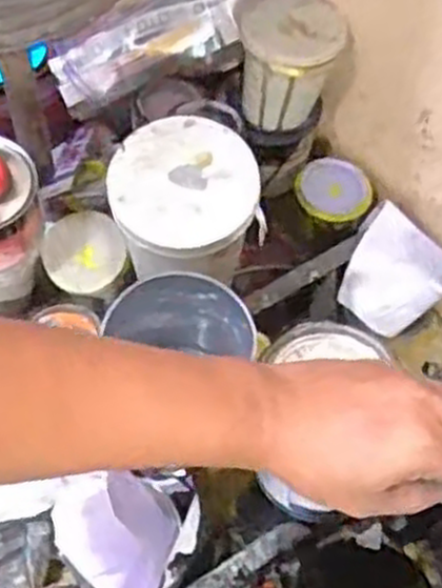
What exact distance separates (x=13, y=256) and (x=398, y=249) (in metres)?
0.346

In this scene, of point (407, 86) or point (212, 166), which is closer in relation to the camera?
point (212, 166)

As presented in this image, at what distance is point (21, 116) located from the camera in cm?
77.8

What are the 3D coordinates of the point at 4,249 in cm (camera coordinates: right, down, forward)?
(-18.9, -3.9, 72.6)

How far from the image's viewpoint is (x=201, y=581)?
0.655 metres

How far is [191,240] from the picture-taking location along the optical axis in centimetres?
62.3

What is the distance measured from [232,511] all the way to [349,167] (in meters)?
0.359

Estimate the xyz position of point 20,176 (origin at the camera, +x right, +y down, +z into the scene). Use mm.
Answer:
(-180, -105, 749)

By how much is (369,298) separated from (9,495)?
37.2 cm

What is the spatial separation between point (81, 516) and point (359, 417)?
0.333 meters

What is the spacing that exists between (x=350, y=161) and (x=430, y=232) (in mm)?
119

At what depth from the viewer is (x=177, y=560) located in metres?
0.663

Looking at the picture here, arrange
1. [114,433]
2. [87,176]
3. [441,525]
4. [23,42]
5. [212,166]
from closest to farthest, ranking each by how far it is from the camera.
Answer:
[114,433]
[23,42]
[212,166]
[441,525]
[87,176]

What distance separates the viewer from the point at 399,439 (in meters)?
0.439

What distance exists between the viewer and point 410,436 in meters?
0.438

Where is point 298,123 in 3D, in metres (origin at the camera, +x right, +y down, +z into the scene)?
(0.072, -0.162, 0.826)

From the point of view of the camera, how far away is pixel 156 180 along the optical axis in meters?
0.640

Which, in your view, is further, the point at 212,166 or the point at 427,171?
the point at 427,171

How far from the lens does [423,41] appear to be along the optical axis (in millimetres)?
717

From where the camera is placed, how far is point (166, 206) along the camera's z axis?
24.73 inches

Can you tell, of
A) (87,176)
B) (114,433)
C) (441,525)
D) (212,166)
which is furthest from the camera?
(87,176)

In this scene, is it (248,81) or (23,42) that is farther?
(248,81)

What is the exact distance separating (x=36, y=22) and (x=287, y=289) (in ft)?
1.122
